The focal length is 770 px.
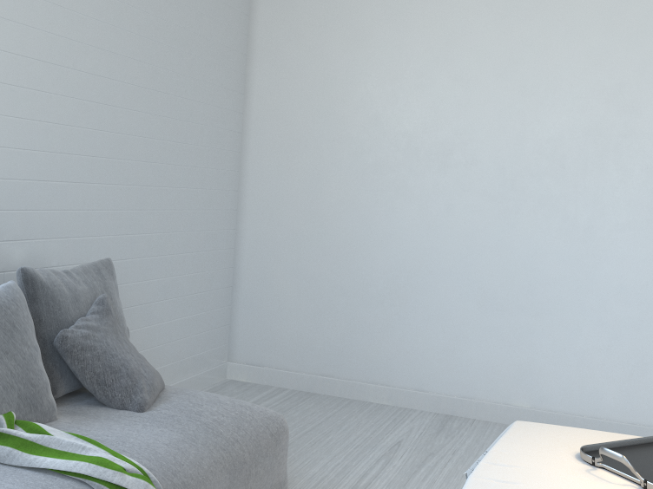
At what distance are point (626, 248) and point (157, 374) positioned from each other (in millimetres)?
3136

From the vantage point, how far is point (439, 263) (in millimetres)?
5401

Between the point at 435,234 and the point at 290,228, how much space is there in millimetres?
1107

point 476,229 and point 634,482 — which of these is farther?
point 476,229

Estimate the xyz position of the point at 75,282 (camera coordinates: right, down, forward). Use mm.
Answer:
(-1148, 173, 3564)

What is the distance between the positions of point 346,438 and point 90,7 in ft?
9.49

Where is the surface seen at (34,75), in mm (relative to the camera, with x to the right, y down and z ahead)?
(-1429, -827, 3785)

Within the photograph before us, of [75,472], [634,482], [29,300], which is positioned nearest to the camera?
[634,482]

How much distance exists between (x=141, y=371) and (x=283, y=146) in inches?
109

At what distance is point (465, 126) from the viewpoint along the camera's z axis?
17.4 feet

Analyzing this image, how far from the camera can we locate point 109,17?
14.1ft

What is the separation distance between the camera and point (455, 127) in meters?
5.32

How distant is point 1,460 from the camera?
2589mm

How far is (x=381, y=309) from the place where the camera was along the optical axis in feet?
18.3

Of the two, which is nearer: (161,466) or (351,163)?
(161,466)

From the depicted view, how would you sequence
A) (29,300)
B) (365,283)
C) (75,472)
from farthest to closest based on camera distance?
1. (365,283)
2. (29,300)
3. (75,472)

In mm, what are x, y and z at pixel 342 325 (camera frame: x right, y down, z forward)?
(119, 596, 5675)

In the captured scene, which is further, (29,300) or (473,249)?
(473,249)

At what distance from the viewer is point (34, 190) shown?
386 cm

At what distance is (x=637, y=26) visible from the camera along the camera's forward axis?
488 cm

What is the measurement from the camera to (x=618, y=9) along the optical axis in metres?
4.91

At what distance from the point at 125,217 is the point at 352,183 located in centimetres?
173

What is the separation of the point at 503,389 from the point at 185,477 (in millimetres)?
3013
